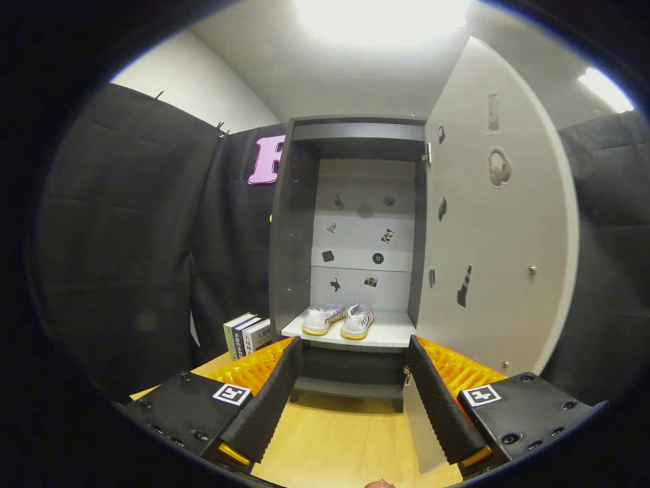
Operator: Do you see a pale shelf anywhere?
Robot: yes
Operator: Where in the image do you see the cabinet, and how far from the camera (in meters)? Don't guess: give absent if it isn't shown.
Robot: (292,230), 0.60 meters
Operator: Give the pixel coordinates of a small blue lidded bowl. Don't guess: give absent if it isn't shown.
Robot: absent
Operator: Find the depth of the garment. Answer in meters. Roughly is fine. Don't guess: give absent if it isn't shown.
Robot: absent
